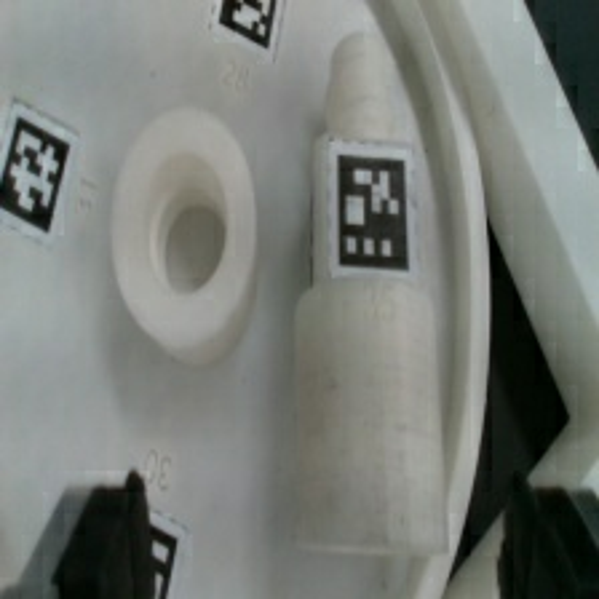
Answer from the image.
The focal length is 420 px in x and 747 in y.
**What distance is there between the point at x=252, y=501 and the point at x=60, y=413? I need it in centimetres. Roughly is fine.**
Just about 7 centimetres.

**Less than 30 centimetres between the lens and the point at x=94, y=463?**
Yes

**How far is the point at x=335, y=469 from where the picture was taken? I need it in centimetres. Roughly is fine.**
It's 11 centimetres away.

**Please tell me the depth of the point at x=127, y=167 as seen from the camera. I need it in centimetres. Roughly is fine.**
Around 13 centimetres.

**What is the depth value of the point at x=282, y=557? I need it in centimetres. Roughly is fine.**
That's 14 centimetres.

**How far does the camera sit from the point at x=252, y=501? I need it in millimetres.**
144 millimetres from the camera.

